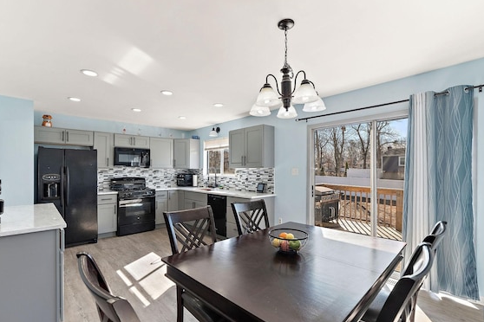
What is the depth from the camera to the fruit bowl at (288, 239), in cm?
156.1
